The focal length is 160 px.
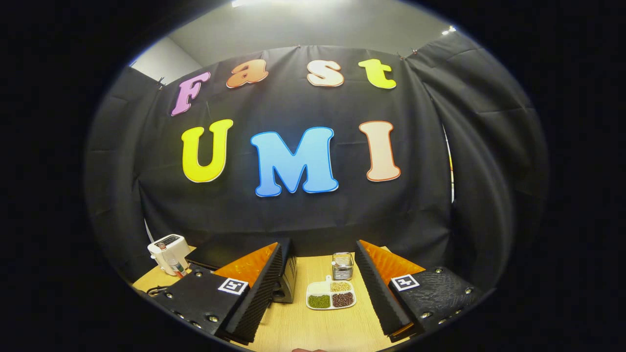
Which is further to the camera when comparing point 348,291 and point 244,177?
point 244,177

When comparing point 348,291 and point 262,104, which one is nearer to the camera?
point 348,291

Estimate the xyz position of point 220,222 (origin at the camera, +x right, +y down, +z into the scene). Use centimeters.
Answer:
(-43.9, 23.3, 61.9)

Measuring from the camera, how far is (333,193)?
62.8 cm

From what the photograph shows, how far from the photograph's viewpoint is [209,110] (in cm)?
57.5

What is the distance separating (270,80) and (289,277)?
0.896 metres

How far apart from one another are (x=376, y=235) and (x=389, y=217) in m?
0.114

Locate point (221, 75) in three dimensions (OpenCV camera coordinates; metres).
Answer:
(-0.520, -0.664, 0.567)

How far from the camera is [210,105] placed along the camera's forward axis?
57.3 cm

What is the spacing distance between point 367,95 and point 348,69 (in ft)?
0.652

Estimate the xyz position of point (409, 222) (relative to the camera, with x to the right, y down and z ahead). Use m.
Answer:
(0.469, 0.239, 0.637)

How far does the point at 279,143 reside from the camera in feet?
1.979

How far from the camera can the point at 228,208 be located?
24.29 inches

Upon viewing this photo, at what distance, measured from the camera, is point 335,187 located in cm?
62.1

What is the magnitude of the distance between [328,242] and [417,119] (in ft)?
2.559

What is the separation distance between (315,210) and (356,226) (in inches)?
8.10

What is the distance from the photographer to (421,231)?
60.7cm

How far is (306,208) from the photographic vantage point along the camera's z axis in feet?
2.071

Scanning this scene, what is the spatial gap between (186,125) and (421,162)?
1.188 m

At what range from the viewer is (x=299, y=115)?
0.599 m

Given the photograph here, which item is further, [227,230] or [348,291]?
[227,230]
